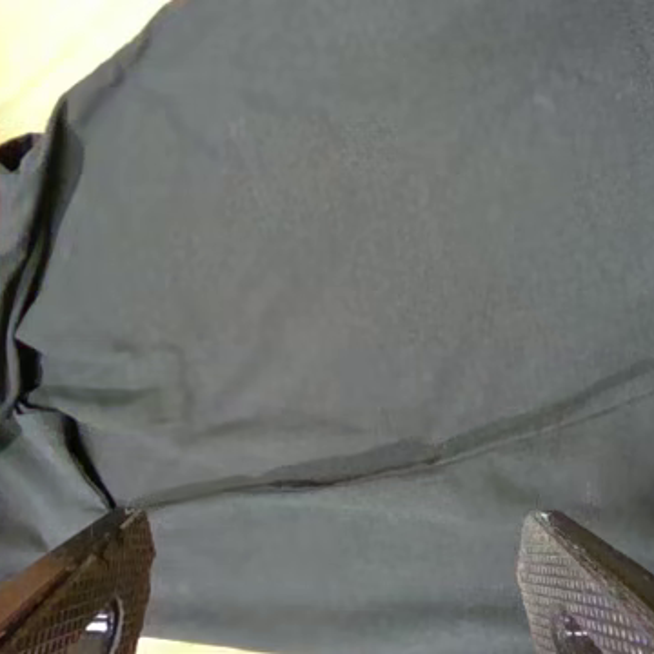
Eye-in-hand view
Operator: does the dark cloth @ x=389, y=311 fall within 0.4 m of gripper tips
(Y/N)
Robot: Y.
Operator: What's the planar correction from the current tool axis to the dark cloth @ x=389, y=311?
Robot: Right by 0.024 m / down by 0.034 m.
